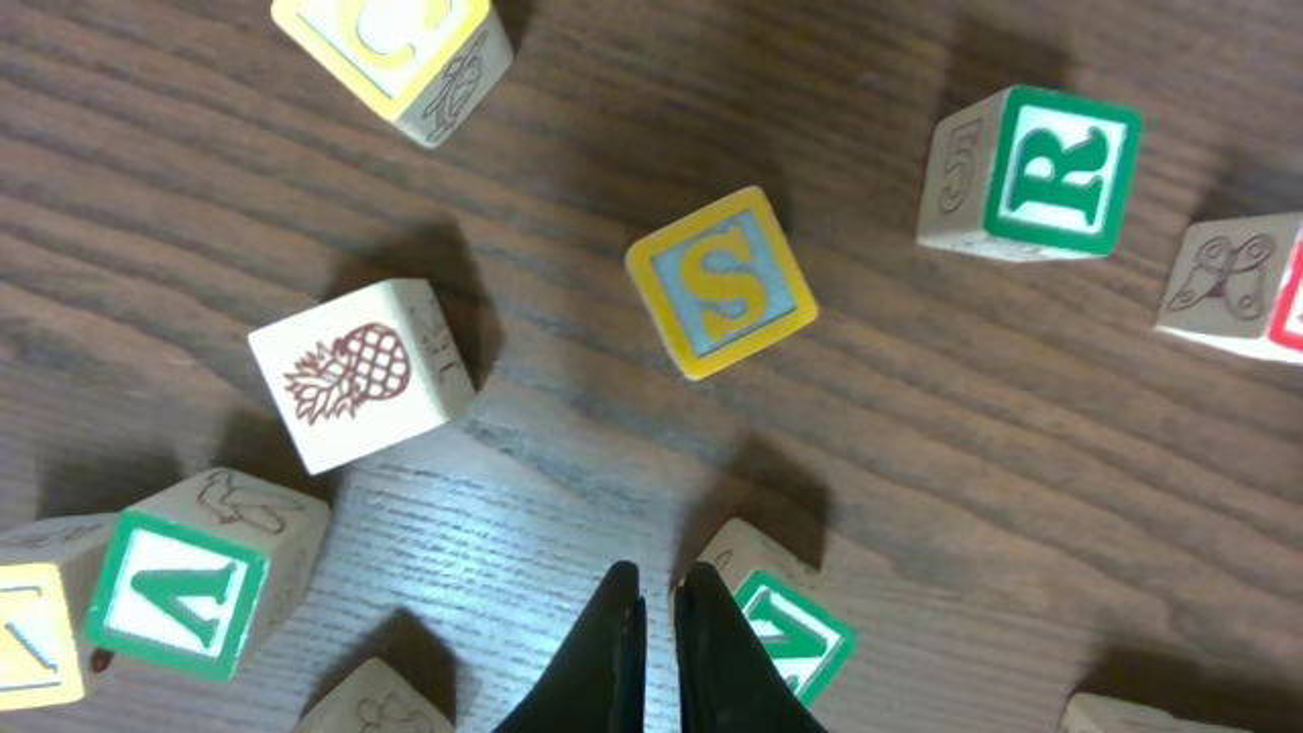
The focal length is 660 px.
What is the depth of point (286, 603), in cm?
15.1
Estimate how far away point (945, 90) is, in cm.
15.9
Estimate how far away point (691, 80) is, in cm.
15.5
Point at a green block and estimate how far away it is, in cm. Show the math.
Pixel: (807, 640)
Edge pixels: (743, 581), (835, 673)
Apparent size = √((835 - 743)² + (673 - 581)²) = 130 px
True size ≈ 2.9 cm
Depth = focal length × true size / apparent size = 660 × 2.9 / 130 = 14.7 cm
